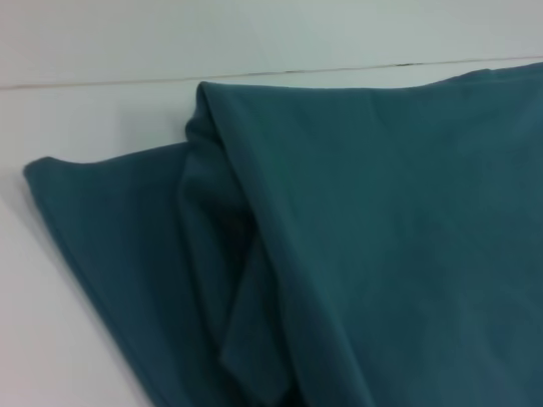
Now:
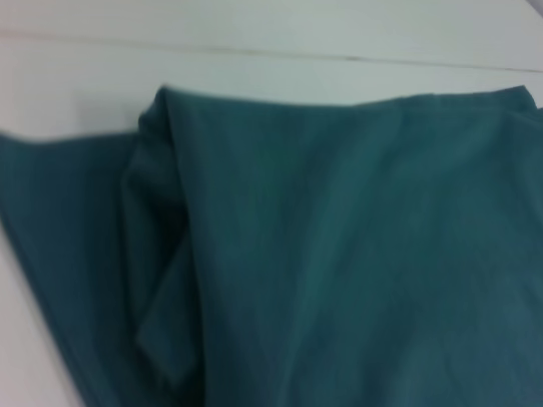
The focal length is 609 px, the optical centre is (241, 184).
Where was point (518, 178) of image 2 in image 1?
out of view
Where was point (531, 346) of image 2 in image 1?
out of view
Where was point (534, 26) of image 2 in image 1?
out of view
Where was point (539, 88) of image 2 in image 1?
out of view
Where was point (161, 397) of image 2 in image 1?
out of view
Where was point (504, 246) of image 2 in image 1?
out of view
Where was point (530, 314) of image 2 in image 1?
out of view
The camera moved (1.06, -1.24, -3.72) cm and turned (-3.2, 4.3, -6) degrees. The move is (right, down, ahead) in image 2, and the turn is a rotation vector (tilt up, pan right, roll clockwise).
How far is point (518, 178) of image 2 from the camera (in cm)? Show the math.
In image 1: out of view, so can't triangulate
Estimated depth: about 46.6 cm
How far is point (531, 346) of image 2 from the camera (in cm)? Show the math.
In image 1: out of view, so can't triangulate
Estimated depth: about 35.7 cm
